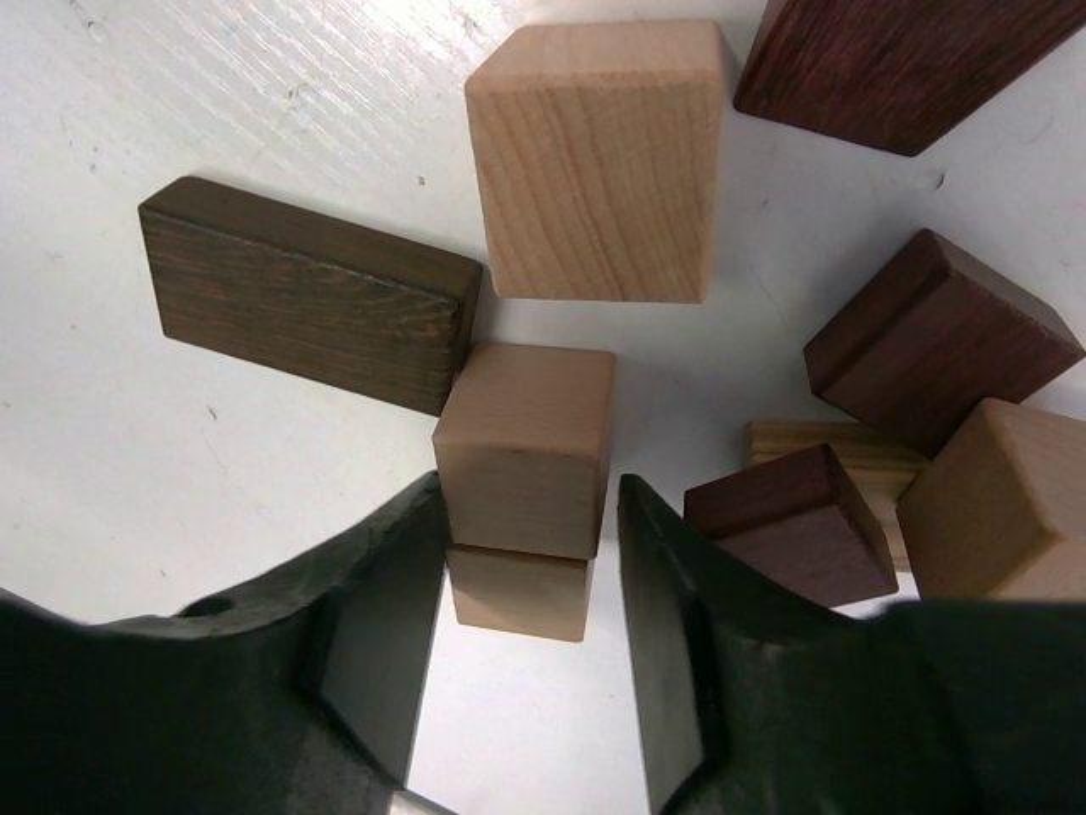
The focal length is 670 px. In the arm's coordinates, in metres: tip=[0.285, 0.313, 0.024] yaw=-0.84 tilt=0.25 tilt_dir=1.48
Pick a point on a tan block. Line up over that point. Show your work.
Tan block: pixel (533, 595)
Going straight down, the gripper lands at: (532, 487)
Offset right in the picture: about 0.003 m
Offset up in the picture: about -0.013 m
Picture right, in the arm's axes = (cos(yaw), sin(yaw)) = (cos(-0.84), sin(-0.84)) = (0.667, -0.745)
Picture up, in the arm's axes = (-sin(yaw), cos(yaw)) = (0.745, 0.667)
Move = offset right * picture right + offset up * picture up = 0.003 * (0.667, -0.745) + (-0.013) * (0.745, 0.667) = (-0.008, -0.011) m
New position = tip + move = (0.285, 0.313) + (-0.008, -0.011) = (0.277, 0.302) m
Length of the move = sqrt((-0.008)^2 + (-0.011)^2) = 0.014 m
Already lined up (within 0.02 m)? 0.014 < 0.02, so yes
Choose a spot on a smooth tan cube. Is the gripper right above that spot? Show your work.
Smooth tan cube: pixel (594, 119)
Going straight down, the gripper lands at: (532, 487)
Offset right in the picture: about 0.014 m
Offset up in the picture: about 0.086 m
Picture right, in the arm's axes = (cos(yaw), sin(yaw)) = (cos(-0.84), sin(-0.84)) = (0.667, -0.745)
Picture up, in the arm's axes = (-sin(yaw), cos(yaw)) = (0.745, 0.667)
Move = offset right * picture right + offset up * picture up = 0.014 * (0.667, -0.745) + 0.086 * (0.745, 0.667) = (0.073, 0.047) m
New position = tip + move = (0.285, 0.313) + (0.073, 0.047) = (0.358, 0.360) m
Length of the move = sqrt(0.073^2 + 0.047^2) = 0.087 m
Lined up (within 0.02 m)? 0.087 >= 0.02, so no
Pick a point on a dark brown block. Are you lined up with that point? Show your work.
Dark brown block: pixel (323, 297)
Going straight down, the gripper lands at: (532, 487)
Offset right in the picture: about -0.036 m
Offset up in the picture: about 0.048 m
Picture right, in the arm's axes = (cos(yaw), sin(yaw)) = (cos(-0.84), sin(-0.84)) = (0.667, -0.745)
Picture up, in the arm's axes = (-sin(yaw), cos(yaw)) = (0.745, 0.667)
Move = offset right * picture right + offset up * picture up = -0.036 * (0.667, -0.745) + 0.048 * (0.745, 0.667) = (0.012, 0.059) m
New position = tip + move = (0.285, 0.313) + (0.012, 0.059) = (0.297, 0.372) m
Length of the move = sqrt(0.012^2 + 0.059^2) = 0.060 m
Lined up (within 0.02 m)? 0.060 >= 0.02, so no
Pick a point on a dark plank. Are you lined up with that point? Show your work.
Dark plank: pixel (884, 75)
Going straight down, the gripper lands at: (532, 487)
Offset right in the picture: about 0.048 m
Offset up in the picture: about 0.088 m
Picture right, in the arm's axes = (cos(yaw), sin(yaw)) = (cos(-0.84), sin(-0.84)) = (0.667, -0.745)
Picture up, in the arm's axes = (-sin(yaw), cos(yaw)) = (0.745, 0.667)
Move = offset right * picture right + offset up * picture up = 0.048 * (0.667, -0.745) + 0.088 * (0.745, 0.667) = (0.098, 0.023) m
New position = tip + move = (0.285, 0.313) + (0.098, 0.023) = (0.383, 0.336) m
Length of the move = sqrt(0.098^2 + 0.023^2) = 0.101 m
Lined up (within 0.02 m)? 0.101 >= 0.02, so no
